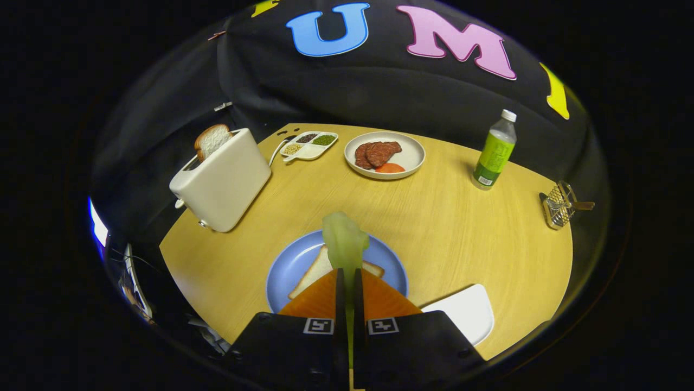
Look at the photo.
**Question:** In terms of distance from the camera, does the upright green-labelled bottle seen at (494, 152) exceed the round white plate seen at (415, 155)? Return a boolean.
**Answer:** False

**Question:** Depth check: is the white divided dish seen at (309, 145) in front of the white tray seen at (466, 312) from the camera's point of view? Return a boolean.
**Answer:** False

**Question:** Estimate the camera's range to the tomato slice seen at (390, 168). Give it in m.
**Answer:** The tomato slice seen at (390, 168) sits about 0.392 metres away.

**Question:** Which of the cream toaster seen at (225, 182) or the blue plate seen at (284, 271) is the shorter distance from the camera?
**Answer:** The blue plate is closer to the camera.

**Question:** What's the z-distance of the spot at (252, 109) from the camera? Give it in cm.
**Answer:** That's 69.2 centimetres.

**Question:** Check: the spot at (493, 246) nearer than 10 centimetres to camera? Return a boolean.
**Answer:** False

